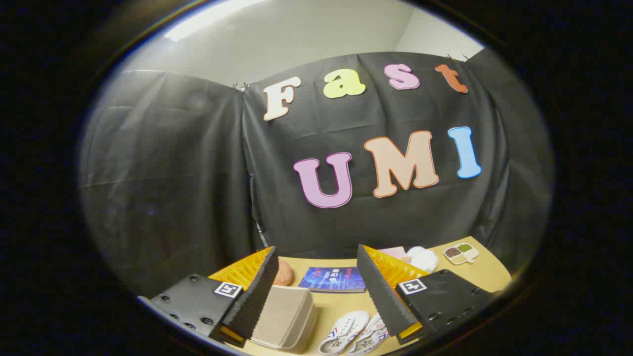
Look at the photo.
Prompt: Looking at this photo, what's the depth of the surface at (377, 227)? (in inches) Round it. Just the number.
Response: 32

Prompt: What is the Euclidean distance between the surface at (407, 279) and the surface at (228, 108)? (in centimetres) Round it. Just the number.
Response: 123

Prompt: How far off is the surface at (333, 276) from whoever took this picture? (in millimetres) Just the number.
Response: 567

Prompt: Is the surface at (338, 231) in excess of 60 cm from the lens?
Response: yes

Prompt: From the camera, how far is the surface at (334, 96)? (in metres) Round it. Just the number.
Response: 0.81

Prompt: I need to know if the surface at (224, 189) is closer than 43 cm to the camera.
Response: no

